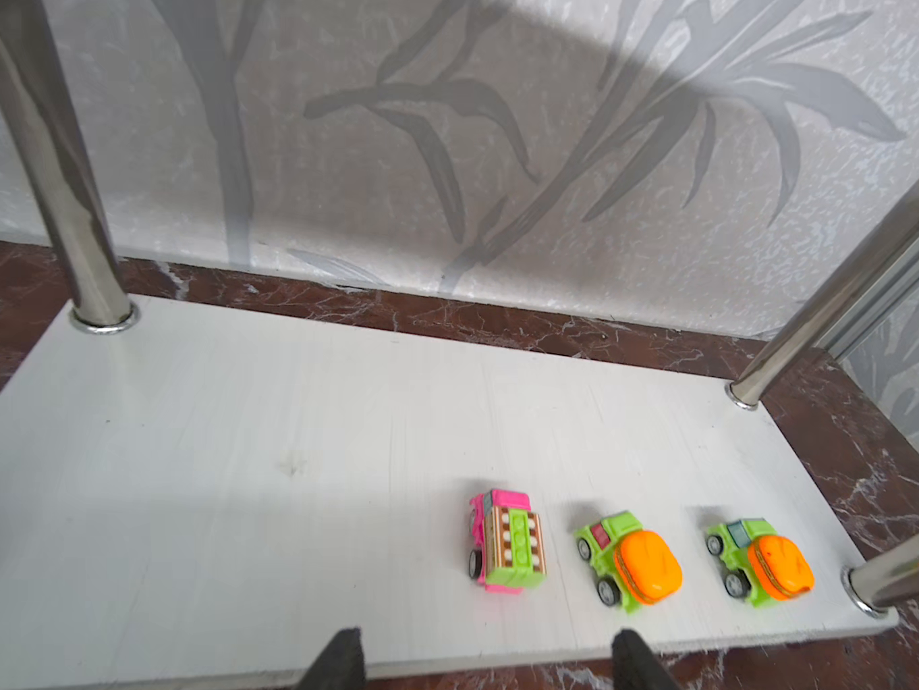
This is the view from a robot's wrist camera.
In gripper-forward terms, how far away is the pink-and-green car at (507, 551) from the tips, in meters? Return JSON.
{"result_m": 0.089}
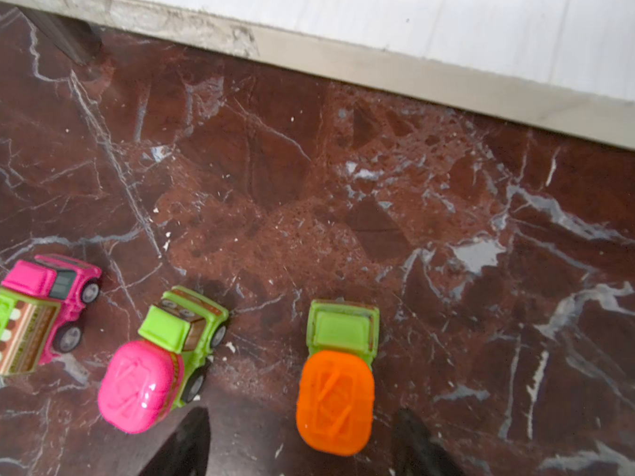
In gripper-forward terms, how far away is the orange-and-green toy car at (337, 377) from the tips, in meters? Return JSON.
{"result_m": 0.014}
